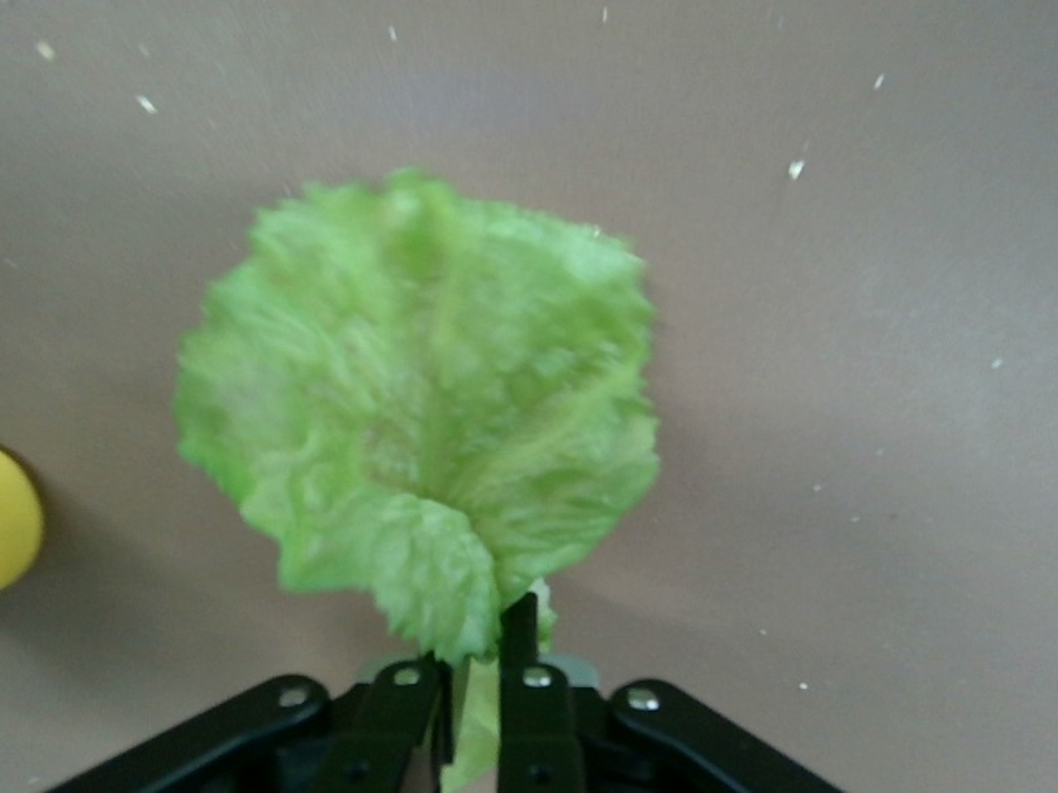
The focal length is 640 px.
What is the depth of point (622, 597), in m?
0.182
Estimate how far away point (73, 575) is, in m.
0.181
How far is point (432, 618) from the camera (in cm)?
13.0
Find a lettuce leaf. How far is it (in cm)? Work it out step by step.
Position in the image: (409, 387)
Edges: (205, 299), (637, 499)
Size in pixels = √((637 − 205)² + (499 − 299)²) = 476 px
Real size ≈ 10.5 cm
Depth = focal length × real size ÷ size in pixels = 640 × 10.5 ÷ 476 = 14.1 cm
